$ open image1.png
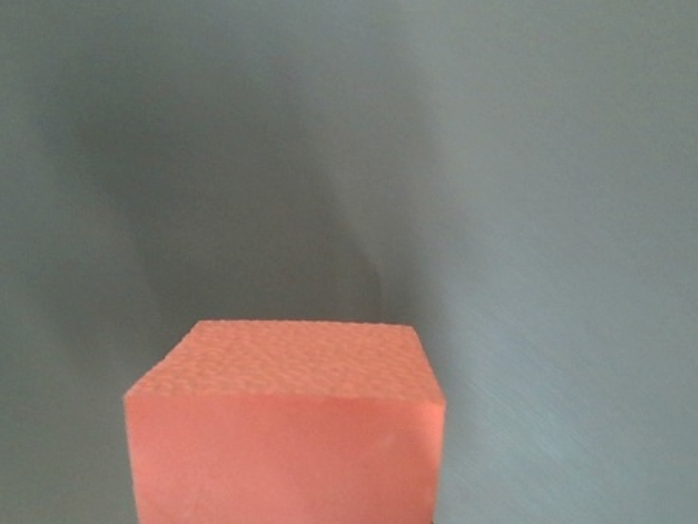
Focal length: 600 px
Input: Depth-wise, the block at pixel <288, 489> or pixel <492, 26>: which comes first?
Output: the block at pixel <288, 489>
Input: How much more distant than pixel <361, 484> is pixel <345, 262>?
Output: around 9.9 centimeters
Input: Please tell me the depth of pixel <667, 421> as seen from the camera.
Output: around 20.1 centimeters
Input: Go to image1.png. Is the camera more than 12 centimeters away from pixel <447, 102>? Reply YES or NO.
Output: YES
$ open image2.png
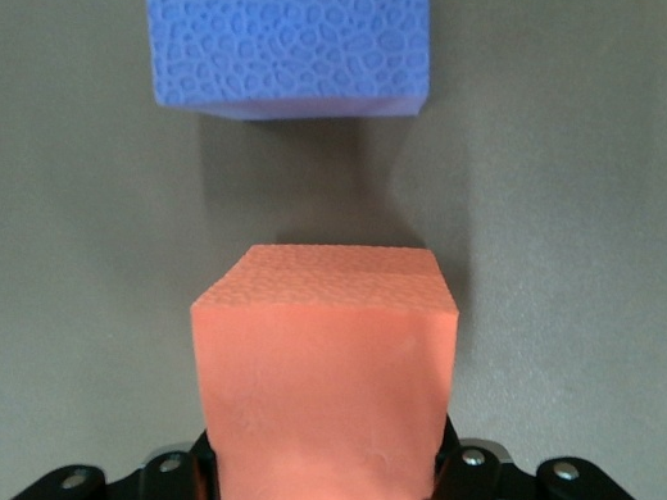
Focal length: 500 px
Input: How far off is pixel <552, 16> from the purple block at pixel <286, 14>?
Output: around 9.5 centimeters
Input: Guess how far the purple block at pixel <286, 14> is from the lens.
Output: around 9.9 centimeters
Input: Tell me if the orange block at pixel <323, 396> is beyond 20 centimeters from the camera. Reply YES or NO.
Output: NO
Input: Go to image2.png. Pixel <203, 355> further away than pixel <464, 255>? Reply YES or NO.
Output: NO
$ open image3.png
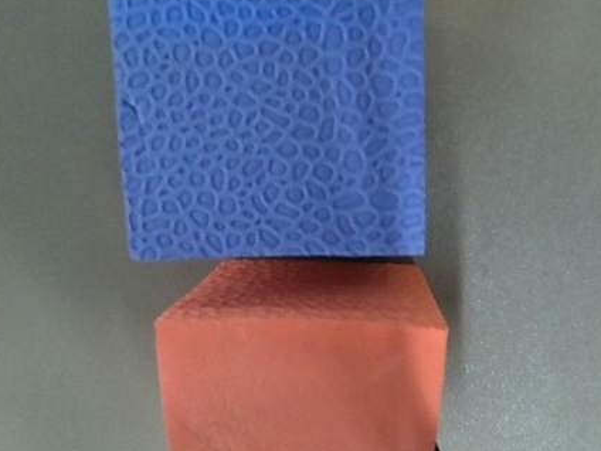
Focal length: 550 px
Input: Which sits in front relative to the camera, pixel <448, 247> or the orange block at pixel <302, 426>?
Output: the orange block at pixel <302, 426>
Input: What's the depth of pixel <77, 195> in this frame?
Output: around 17.8 centimeters
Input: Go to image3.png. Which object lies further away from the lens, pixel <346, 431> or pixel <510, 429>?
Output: pixel <510, 429>
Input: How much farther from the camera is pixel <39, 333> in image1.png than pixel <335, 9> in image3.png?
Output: 11.4 centimeters
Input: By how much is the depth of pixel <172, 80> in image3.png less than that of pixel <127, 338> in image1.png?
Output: 10.7 centimeters
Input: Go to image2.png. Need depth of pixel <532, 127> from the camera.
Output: around 15.4 centimeters
